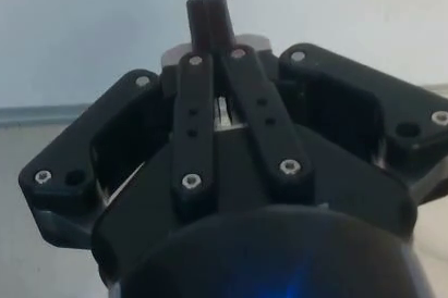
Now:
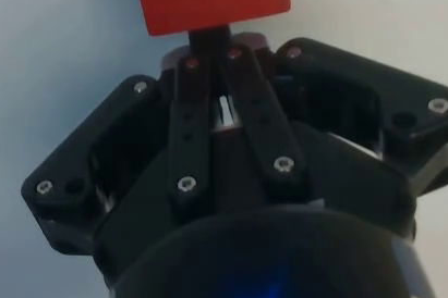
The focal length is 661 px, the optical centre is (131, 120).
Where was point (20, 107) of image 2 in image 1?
out of view
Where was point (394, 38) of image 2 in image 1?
out of view
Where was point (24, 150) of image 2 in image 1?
out of view
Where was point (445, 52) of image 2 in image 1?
out of view
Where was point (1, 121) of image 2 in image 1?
out of view
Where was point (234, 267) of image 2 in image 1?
on the gripper
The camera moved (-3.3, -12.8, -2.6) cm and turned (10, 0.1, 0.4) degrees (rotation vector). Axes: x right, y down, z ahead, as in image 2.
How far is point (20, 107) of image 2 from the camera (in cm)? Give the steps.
In image 1: out of view, so can't triangulate
Depth by eye ≈ 31.7 cm
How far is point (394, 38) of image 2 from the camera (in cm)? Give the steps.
In image 1: out of view, so can't triangulate
Depth by eye ≈ 28.5 cm
